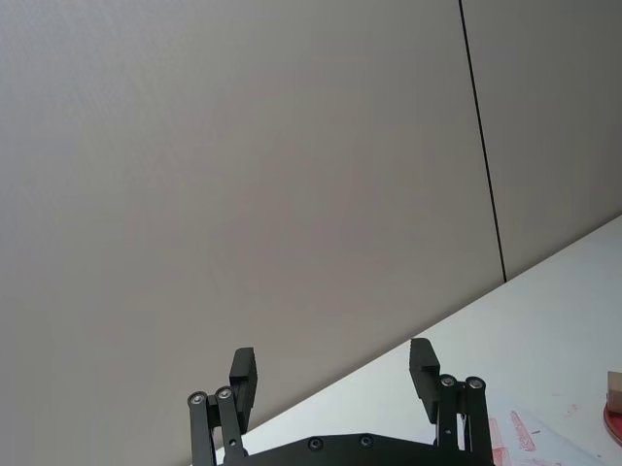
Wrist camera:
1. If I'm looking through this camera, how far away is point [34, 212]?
30.6cm
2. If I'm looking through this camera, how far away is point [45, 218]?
31.0cm
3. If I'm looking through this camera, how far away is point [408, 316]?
49.8cm
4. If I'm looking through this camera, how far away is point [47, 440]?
33.4cm
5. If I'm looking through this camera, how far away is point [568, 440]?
28.0cm
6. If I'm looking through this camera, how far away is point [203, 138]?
35.5cm
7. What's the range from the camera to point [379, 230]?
45.8cm
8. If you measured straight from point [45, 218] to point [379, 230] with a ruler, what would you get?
33.5cm
